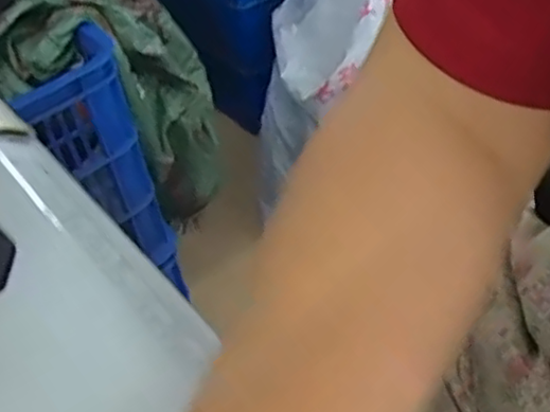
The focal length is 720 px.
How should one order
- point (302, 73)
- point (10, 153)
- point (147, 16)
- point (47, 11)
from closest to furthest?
point (10, 153), point (47, 11), point (147, 16), point (302, 73)

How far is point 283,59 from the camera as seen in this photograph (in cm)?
112.9

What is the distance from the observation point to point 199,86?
0.915 meters

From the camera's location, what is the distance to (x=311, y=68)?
110.7cm

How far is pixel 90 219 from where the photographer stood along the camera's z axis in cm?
38.0

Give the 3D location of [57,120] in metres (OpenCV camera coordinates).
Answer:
(-0.222, -0.088, 0.746)

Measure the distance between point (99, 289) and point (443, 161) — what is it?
17.9 cm

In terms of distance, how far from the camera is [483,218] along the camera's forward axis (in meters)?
0.259

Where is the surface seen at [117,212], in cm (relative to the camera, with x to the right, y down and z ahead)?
(-18.2, 0.7, 84.1)

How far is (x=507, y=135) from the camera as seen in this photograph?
0.859 ft

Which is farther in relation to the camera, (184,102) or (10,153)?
(184,102)

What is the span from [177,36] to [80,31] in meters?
0.151

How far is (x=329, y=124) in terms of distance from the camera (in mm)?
286

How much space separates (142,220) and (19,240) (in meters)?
0.515

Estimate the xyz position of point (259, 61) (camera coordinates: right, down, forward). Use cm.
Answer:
(-3.2, -29.6, 147.7)

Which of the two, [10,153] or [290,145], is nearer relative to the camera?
[10,153]

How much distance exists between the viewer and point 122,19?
796 millimetres

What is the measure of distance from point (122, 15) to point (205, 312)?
21.50 inches

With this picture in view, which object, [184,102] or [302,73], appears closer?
[184,102]

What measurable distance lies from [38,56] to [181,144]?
0.692 feet

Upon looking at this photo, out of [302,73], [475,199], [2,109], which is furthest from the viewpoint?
[302,73]

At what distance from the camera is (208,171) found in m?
0.991

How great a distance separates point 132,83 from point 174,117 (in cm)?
6.3
